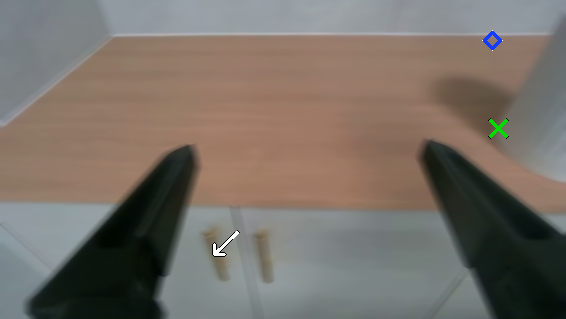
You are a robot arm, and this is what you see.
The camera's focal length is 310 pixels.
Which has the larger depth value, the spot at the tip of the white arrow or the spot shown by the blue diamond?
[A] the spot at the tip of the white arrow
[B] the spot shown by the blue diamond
B
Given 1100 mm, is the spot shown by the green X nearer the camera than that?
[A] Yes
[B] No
A
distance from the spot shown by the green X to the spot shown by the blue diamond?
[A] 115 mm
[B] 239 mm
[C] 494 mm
C
